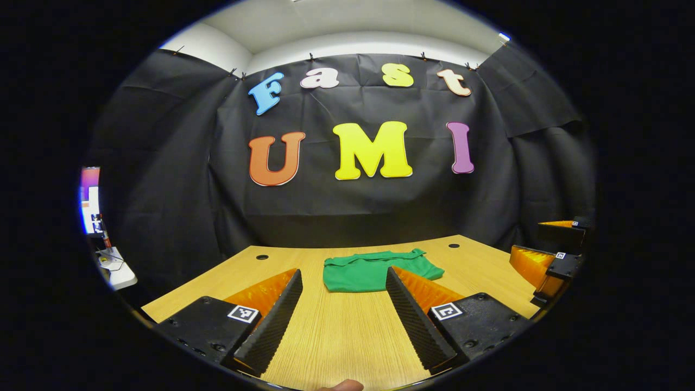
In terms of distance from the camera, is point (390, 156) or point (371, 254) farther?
point (390, 156)

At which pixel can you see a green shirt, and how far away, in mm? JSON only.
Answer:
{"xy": [369, 271], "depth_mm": 486}

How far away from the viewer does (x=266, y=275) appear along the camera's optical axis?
0.469m

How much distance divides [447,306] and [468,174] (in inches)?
32.78

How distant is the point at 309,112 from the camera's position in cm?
76.4

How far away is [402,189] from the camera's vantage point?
0.744 metres

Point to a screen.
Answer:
[89,201]

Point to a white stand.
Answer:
(117, 274)

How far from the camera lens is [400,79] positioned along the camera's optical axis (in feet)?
2.441

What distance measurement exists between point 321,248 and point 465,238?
68.2 centimetres

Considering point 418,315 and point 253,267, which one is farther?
point 253,267

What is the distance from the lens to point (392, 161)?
745mm

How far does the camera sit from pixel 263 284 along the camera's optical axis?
11.1 centimetres

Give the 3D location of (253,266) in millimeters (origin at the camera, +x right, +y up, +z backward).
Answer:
(-329, -268, -515)

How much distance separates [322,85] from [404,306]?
3.491 feet

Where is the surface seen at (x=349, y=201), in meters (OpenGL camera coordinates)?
(0.016, -0.005, -0.750)

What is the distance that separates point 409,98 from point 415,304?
1.021m

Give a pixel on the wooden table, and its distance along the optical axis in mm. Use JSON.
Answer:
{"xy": [336, 331], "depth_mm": 240}

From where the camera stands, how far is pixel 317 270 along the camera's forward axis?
1.714ft

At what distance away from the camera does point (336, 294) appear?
38.1 centimetres

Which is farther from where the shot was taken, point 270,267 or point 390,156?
point 390,156
